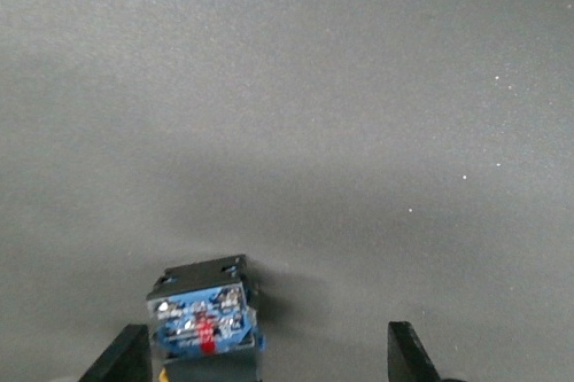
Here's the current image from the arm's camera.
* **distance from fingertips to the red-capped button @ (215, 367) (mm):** 24
